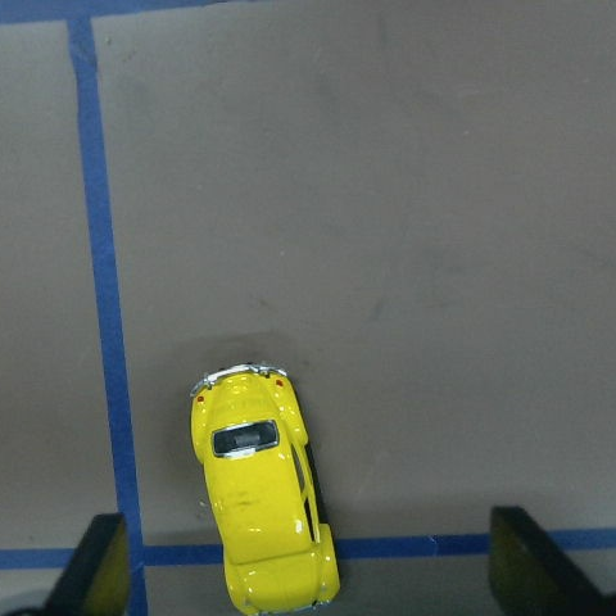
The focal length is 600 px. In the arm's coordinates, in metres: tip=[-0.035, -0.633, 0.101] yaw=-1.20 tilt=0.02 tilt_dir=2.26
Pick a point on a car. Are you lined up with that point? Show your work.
Car: pixel (250, 439)
Going straight down, the gripper lands at: (294, 431)
Gap right in the picture ~ -0.017 m
Gap up in the picture ~ -0.001 m
Picture right, in the arm's axes = (cos(yaw), sin(yaw)) = (cos(-1.20), sin(-1.20)) = (0.362, -0.932)
Picture up, in the arm's axes = (-sin(yaw), cos(yaw)) = (0.932, 0.362)
Move = gap right * picture right + gap up * picture up = -0.017 * (0.362, -0.932) + (-0.001) * (0.932, 0.362) = (-0.007, 0.015) m
Target = tip + move = (-0.035, -0.633) + (-0.007, 0.015) = (-0.042, -0.618) m
Distance to move = sqrt((-0.007)**2 + 0.015**2) = 0.017 m
Lined up (within 0.02 m)? 0.017 < 0.02, so yes
